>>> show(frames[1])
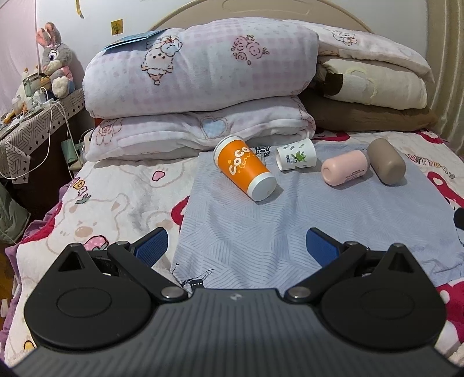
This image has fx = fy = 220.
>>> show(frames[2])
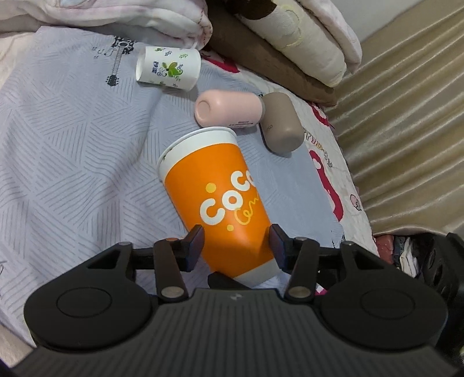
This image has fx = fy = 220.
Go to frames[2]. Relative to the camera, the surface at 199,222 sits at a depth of 0.16 m.
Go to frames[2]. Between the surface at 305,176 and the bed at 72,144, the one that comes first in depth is the bed at 72,144.
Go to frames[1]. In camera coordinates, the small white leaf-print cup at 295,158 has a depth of 0.45 m.
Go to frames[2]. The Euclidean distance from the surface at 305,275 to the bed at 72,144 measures 0.23 m.
